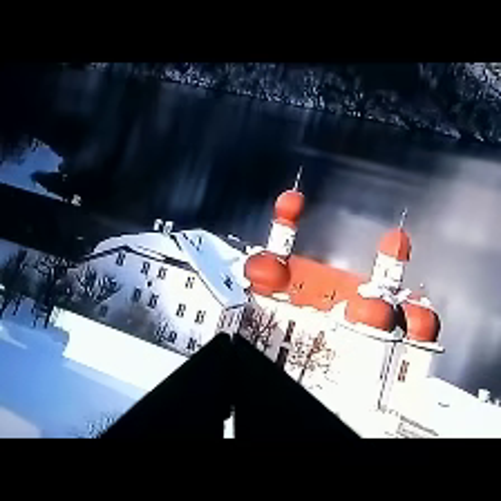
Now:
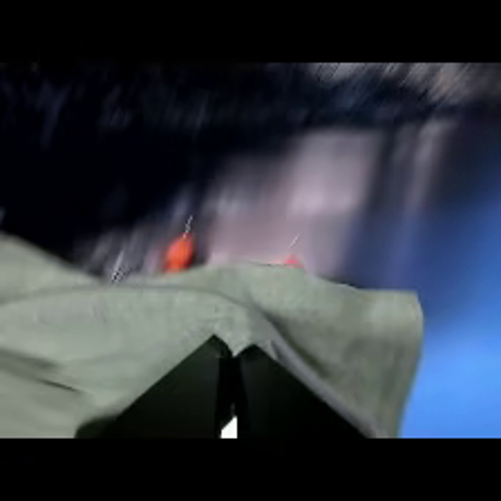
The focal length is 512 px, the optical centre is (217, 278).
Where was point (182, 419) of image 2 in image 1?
on the gripper
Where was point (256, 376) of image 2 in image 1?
on the gripper
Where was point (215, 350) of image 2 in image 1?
on the gripper
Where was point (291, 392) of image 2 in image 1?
on the gripper
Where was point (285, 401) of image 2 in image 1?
on the gripper
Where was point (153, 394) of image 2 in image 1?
on the gripper
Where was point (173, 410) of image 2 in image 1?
on the gripper
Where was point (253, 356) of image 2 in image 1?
on the gripper
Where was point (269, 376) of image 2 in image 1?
on the gripper
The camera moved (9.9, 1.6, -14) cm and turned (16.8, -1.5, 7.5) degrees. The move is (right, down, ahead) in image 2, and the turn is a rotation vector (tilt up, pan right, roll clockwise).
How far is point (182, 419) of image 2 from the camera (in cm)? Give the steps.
Same point in image 1: it moves with the camera, so can't triangulate
Depth by eye ≈ 10.5 cm
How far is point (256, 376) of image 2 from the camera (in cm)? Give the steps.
Same point in image 1: it moves with the camera, so can't triangulate
Depth by eye ≈ 12.8 cm
